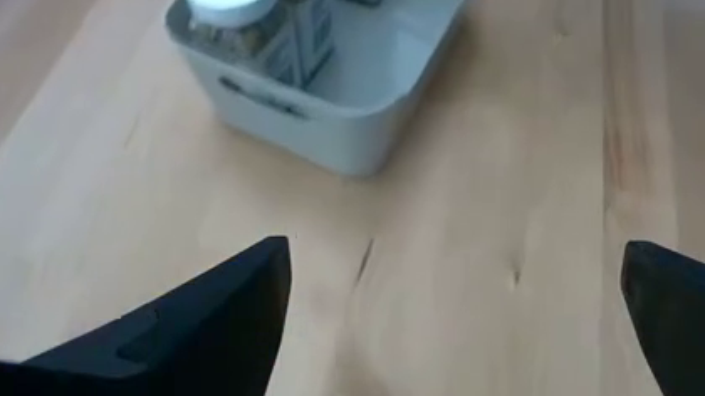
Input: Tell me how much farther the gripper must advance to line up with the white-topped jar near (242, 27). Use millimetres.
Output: 182 millimetres
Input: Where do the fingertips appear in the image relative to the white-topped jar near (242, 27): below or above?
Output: below
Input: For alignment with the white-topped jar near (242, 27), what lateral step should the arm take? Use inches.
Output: left 3 inches
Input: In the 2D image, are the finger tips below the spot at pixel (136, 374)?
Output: no
